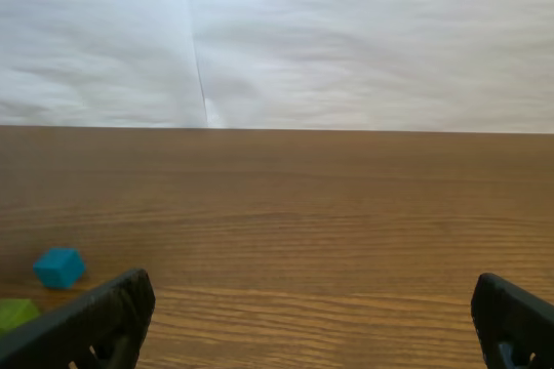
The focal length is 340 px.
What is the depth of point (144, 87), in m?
0.615
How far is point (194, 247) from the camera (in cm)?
36.9
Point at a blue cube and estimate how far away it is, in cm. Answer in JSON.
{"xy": [60, 268], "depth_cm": 31.1}
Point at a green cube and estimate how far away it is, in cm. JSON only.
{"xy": [8, 315], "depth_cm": 26.1}
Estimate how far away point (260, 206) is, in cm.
43.3
